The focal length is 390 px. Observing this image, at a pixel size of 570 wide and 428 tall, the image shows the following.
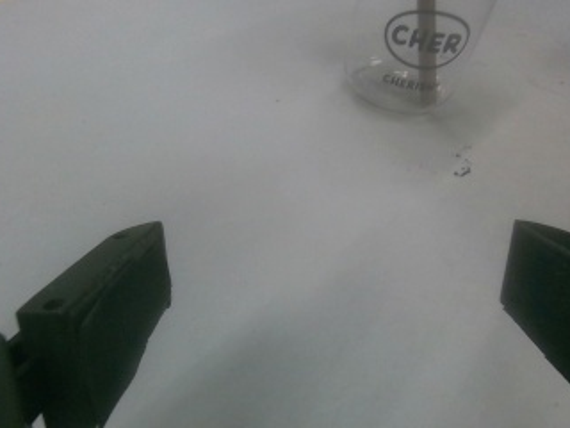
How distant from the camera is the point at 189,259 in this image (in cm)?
16.1

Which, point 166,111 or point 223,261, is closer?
point 223,261

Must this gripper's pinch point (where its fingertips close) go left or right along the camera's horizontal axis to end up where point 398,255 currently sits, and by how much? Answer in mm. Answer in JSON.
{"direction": "right", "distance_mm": 37}

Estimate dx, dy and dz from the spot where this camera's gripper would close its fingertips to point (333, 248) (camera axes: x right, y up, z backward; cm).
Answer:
(0.8, -0.8, -5.7)

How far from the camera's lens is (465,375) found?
138mm

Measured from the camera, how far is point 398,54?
0.201 m

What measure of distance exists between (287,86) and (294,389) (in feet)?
0.608

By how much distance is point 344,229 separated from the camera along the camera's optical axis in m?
0.178

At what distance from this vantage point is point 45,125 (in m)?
0.209

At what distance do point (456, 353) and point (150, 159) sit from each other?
6.49 inches

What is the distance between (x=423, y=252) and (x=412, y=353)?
0.049 metres

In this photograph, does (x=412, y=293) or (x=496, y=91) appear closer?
(x=412, y=293)

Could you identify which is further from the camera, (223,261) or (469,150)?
(469,150)

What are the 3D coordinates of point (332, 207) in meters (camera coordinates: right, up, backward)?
(0.023, 0.003, -0.185)

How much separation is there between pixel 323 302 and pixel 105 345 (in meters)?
0.098

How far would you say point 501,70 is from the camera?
286mm

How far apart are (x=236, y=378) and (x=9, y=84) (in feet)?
0.719

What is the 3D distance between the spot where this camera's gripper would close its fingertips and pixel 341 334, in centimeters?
5.0

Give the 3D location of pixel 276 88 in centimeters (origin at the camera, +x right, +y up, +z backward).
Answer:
(-0.5, 8.1, -24.8)

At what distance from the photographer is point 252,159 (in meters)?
0.203

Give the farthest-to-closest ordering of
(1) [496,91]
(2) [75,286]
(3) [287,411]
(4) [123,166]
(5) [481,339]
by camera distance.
(1) [496,91] > (4) [123,166] > (5) [481,339] > (3) [287,411] > (2) [75,286]

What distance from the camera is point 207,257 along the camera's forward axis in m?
0.163

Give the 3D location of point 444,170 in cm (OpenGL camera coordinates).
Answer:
(8.7, 2.4, -20.9)

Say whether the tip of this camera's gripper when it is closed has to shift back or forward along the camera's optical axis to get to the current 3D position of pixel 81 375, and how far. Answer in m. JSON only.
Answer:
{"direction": "back", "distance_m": 0.052}

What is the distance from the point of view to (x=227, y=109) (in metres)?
0.230

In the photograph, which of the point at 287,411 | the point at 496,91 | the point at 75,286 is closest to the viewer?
the point at 75,286

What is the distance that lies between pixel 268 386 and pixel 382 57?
17.4 centimetres
